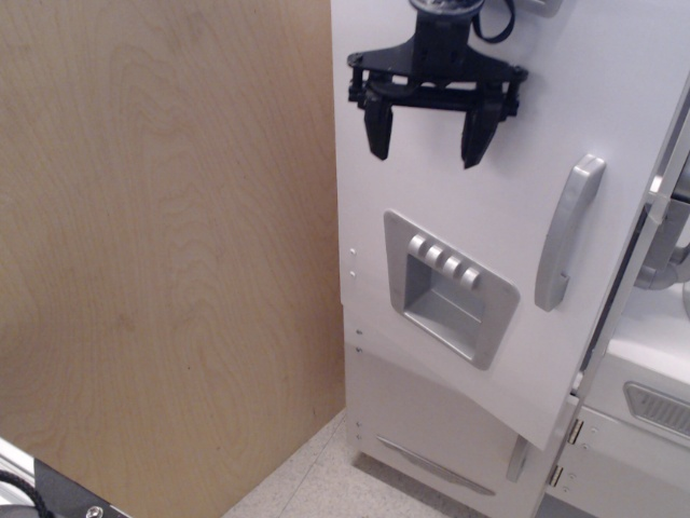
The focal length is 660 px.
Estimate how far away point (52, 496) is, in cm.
26.0
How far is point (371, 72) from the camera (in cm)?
39.5
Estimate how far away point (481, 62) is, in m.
0.384
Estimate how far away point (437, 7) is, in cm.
33.7
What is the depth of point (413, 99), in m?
0.396
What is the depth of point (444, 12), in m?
0.334
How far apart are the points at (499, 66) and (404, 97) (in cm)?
5.8
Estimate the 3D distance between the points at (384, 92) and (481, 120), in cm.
6.0
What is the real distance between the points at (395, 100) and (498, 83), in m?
0.062
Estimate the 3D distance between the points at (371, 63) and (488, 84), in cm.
7.1
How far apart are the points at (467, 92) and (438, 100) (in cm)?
1.9
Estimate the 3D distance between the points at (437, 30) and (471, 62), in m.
0.041
